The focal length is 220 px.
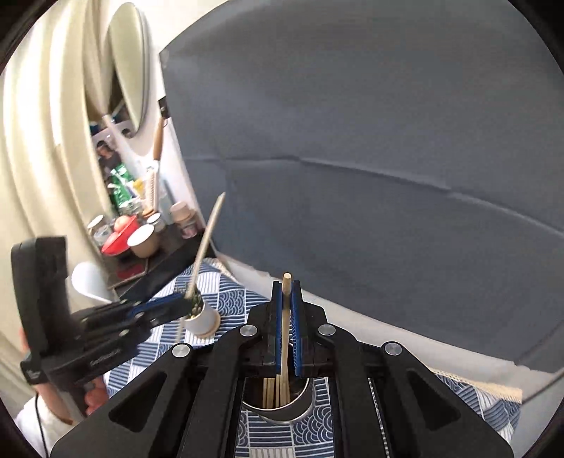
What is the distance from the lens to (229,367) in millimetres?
57

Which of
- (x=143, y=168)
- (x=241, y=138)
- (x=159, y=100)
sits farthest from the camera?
(x=143, y=168)

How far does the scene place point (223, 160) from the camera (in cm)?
41.6

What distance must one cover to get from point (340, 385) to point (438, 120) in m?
0.250

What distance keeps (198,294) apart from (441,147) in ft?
1.581

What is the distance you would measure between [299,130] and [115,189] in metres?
1.015

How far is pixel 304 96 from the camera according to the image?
0.244 m

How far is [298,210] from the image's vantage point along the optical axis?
36.7cm

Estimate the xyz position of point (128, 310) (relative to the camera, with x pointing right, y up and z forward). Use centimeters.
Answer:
(-14.7, -7.3, 16.0)

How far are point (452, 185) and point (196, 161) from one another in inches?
20.33

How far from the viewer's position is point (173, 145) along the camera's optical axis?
51.9 centimetres

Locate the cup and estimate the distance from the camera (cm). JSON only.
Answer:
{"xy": [282, 412], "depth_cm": 20.5}

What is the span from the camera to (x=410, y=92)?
0.537ft

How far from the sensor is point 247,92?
288 millimetres

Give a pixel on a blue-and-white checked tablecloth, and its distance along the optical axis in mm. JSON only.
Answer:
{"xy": [225, 299], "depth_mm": 517}

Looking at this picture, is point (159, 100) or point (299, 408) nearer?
point (299, 408)

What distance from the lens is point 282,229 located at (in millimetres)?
423

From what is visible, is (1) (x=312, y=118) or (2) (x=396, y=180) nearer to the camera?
(2) (x=396, y=180)

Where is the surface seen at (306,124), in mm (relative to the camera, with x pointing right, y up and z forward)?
(35, 150, 267)
